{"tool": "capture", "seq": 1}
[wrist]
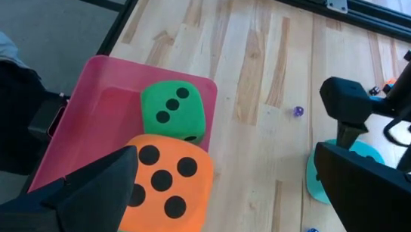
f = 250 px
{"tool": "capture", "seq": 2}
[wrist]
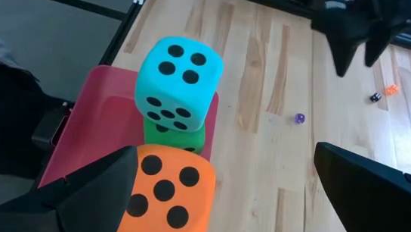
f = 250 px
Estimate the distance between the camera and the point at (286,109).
17.6 inches.

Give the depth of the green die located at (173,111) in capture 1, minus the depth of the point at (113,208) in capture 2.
8.9 inches.

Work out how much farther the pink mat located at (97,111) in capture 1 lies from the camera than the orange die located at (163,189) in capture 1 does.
7.3 inches.

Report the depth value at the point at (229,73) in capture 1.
17.8 inches.

